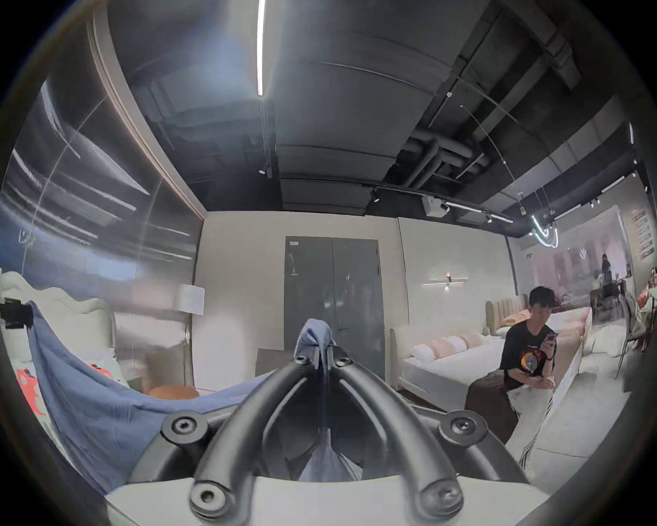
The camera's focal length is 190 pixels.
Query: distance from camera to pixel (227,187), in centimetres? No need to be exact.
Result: 291 cm
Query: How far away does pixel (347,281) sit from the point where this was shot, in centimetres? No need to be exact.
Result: 281 cm
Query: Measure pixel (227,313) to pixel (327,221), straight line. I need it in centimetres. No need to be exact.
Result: 203 cm
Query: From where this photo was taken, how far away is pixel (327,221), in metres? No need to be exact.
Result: 3.01 m
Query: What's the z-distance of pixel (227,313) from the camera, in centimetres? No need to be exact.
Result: 240 cm
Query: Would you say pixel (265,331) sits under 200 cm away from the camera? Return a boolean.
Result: false
